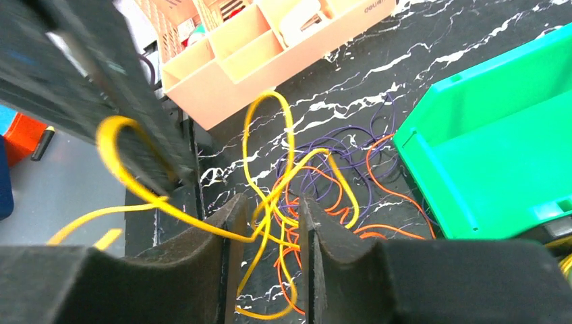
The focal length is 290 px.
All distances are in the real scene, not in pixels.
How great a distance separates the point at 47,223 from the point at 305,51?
523 millimetres

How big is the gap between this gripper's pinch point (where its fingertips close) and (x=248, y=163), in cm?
23.2

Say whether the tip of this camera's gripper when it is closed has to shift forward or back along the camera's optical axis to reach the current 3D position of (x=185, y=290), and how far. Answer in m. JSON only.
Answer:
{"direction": "back", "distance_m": 0.091}

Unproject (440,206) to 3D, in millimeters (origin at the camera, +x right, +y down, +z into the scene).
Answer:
(120, 33, 227)

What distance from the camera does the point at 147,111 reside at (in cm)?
7.8

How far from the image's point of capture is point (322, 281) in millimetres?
64

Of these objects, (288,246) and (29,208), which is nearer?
(288,246)

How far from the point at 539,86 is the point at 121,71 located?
0.31 m

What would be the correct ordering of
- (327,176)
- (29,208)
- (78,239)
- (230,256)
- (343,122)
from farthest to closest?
(29,208), (78,239), (343,122), (327,176), (230,256)

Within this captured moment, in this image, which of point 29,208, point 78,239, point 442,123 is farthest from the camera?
point 29,208

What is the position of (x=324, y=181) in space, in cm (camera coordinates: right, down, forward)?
(4.1, 1.8, 32.0)

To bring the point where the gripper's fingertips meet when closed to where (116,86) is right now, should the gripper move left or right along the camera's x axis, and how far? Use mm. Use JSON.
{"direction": "left", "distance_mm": 35}

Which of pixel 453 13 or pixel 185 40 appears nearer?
pixel 453 13

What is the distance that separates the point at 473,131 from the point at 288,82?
0.24 metres

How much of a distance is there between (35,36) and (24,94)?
0.135 ft

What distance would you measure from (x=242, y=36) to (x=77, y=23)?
37.3cm

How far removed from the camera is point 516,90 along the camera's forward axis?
9.51 inches

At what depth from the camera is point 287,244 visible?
29.9 centimetres

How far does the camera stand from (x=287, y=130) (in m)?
0.37

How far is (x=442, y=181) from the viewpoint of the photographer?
0.23m

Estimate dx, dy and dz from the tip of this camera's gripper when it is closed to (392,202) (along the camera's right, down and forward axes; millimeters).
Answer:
(109, 19, 130)

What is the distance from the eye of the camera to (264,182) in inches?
13.87

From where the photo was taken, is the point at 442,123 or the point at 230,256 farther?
the point at 442,123

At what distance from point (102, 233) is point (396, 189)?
1.350 ft

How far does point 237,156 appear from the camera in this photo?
39.0 cm

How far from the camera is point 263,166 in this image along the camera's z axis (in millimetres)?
365

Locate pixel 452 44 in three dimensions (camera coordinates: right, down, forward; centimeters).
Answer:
(19.4, -14.1, 33.8)
